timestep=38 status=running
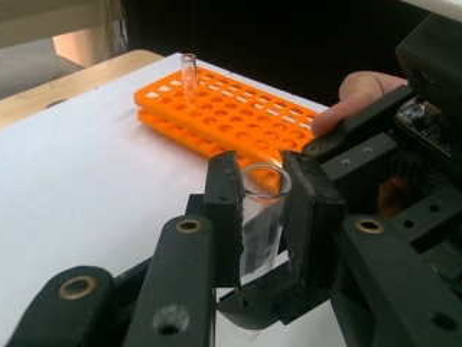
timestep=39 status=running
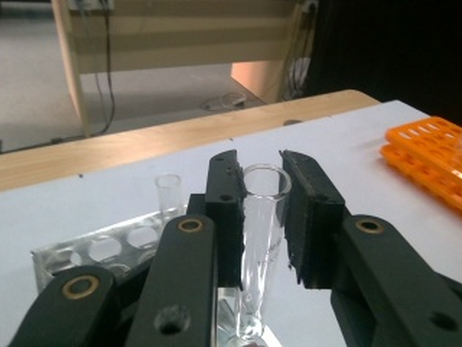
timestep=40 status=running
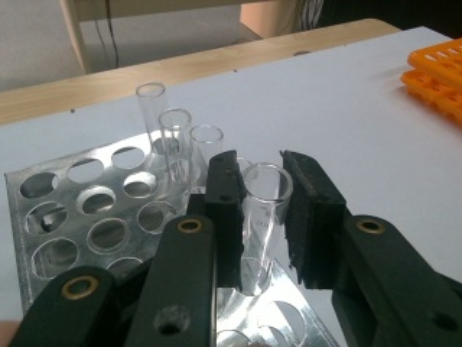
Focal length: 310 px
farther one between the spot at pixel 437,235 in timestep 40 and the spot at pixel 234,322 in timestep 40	the spot at pixel 437,235 in timestep 40
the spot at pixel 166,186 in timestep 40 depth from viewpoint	17 centimetres
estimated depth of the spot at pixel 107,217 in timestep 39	30 centimetres
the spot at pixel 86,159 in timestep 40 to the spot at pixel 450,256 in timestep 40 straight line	26 centimetres
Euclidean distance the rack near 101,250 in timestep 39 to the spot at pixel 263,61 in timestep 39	180 centimetres
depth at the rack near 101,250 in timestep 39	19 centimetres
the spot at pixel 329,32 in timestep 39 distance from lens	137 centimetres
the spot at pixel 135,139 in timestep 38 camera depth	39 centimetres
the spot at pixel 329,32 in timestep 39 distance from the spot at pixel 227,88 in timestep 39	98 centimetres
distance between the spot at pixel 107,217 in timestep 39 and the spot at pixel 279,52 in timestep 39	175 centimetres
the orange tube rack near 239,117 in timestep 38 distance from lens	37 centimetres
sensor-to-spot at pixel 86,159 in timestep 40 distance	17 centimetres
